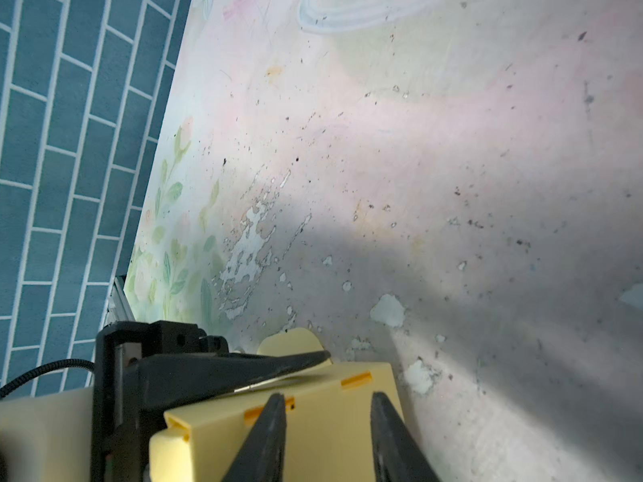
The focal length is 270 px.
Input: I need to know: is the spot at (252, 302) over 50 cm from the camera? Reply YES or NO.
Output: NO
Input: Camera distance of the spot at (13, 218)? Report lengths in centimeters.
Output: 42.5
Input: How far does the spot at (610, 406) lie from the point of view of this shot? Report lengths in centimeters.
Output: 9.5
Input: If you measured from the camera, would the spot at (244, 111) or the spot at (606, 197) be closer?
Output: spot at (606, 197)
